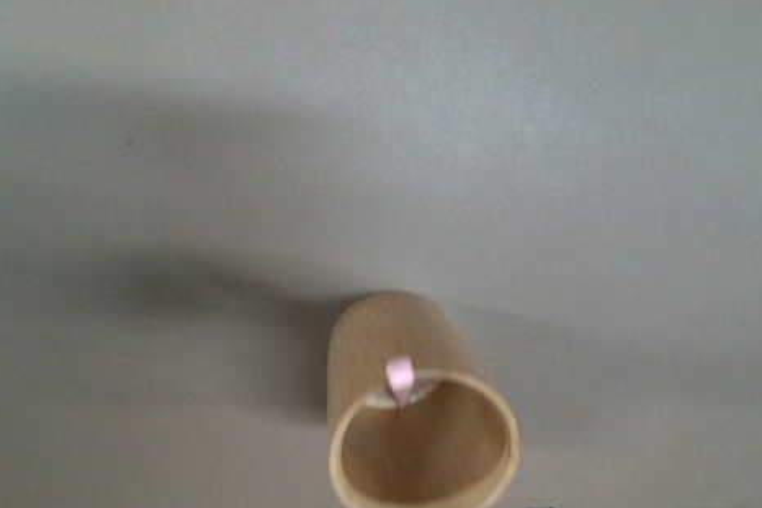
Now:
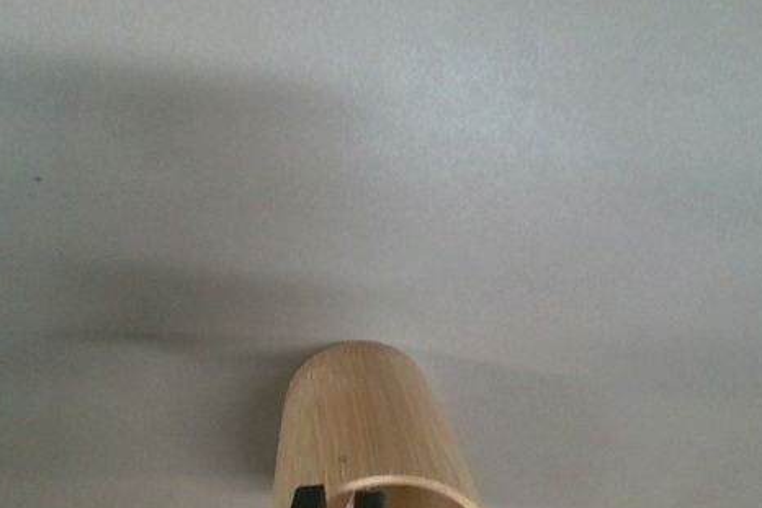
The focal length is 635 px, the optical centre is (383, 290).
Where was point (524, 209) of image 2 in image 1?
[539, 180]
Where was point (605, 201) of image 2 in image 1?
[609, 175]
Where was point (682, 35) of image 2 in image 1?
[676, 35]
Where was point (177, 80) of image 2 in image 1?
[254, 64]
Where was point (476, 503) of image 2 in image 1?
[503, 400]
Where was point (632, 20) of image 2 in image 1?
[633, 21]
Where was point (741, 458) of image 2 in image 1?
[726, 407]
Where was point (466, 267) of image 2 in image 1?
[490, 228]
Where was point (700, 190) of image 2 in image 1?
[691, 167]
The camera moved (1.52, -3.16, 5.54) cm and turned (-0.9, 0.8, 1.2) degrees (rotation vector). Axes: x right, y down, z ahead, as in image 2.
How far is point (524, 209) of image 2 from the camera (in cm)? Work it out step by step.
In image 1: (539, 180)
Lens distortion: small
Corrected for the turn = (539, 180) rotated by (0.9, -0.8, -1.2) degrees = (528, 167)
Disparity in y = 167 - 209 = -42 px
Pixels from centre = 167 - 290 = -123 px
Depth = (focal length × move down - pixels from centre × move ahead) / disparity = (635 × (-3.16) - (-123) × 5.54) / (-42) = (-2006.6 - (-681.42)) / (-42) = -1325.18 / (-42) = 31.6 cm
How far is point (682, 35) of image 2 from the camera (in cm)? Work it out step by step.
In image 1: (676, 35)
Lens distortion: small
Corrected for the turn = (676, 35) rotated by (0.9, -0.8, -1.2) degrees = (662, 19)
Disparity in x = 662 - 682 = -20 px
Pixels from centre = 662 - 383 = 279 px
Depth = (focal length × move right - pixels from centre × move ahead) / disparity = (635 × 1.52 - 279 × 5.54) / (-20) = (965.2 - 1545.66) / (-20) = -580.46 / (-20) = 29.0 cm
